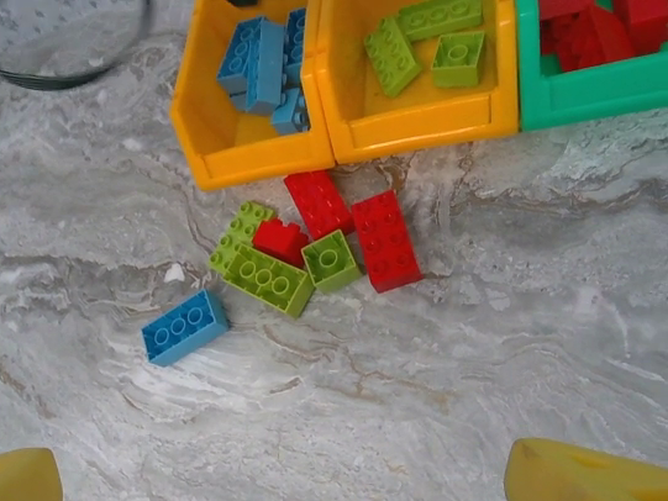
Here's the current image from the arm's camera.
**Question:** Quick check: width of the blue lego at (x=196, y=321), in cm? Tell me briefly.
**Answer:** 4 cm or so.

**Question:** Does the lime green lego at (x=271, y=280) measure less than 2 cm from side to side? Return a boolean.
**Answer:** False

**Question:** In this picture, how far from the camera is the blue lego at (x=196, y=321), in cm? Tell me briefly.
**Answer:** That's 37 cm.

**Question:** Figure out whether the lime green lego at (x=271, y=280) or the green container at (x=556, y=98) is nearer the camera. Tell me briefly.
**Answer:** Should be the green container.

